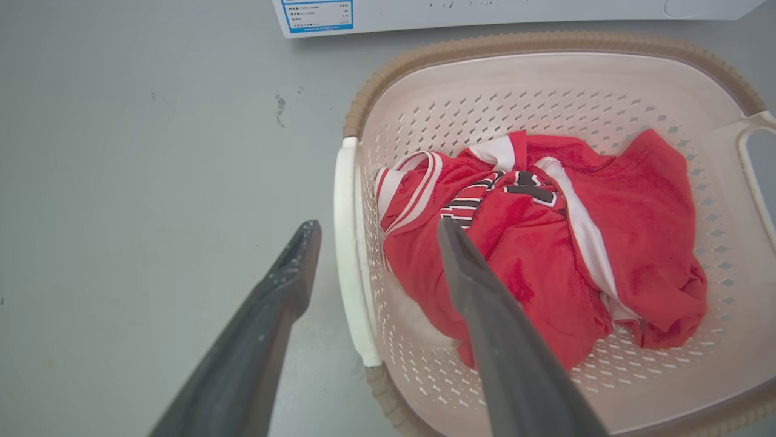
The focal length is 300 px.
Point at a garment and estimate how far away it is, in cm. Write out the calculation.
Position in the image: (545, 242)
Endpoints: (395, 276), (695, 225)
Size in pixels = √((695 - 395)² + (276 - 225)²) = 304 px
Real size ≈ 25.9 cm
Depth = focal length · real size / size in pixels = 300 · 25.9 / 304 = 25.6 cm
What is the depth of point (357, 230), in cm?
15.2
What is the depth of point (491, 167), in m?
0.30
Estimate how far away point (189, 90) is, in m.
0.36
